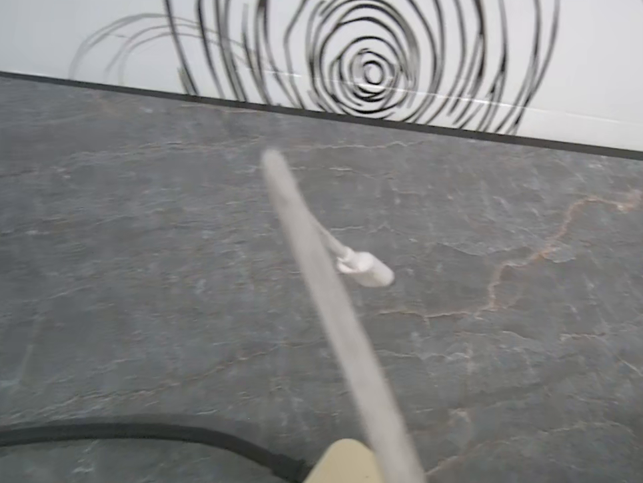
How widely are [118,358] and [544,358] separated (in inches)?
9.84

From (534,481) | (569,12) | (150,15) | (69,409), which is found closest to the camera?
(534,481)

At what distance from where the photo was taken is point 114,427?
231 millimetres

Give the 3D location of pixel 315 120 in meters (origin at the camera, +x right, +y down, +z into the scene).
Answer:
(-0.001, -0.092, 0.391)

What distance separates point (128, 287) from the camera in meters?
0.288

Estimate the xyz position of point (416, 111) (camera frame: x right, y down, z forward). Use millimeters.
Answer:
(91, -112, 425)

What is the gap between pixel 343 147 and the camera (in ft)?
1.221

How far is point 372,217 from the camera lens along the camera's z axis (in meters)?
0.327

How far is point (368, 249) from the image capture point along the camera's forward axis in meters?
0.309

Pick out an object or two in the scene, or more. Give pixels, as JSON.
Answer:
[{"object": "white cable", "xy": [352, 338]}]

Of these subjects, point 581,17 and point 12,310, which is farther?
point 581,17

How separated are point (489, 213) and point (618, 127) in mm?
194

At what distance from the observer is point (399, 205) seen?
0.335 meters

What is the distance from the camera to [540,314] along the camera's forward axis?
279 mm

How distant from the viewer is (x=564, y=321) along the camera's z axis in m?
0.276

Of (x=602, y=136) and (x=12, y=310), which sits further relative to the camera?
(x=602, y=136)

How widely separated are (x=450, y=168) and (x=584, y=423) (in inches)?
8.18

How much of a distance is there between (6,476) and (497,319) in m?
0.271
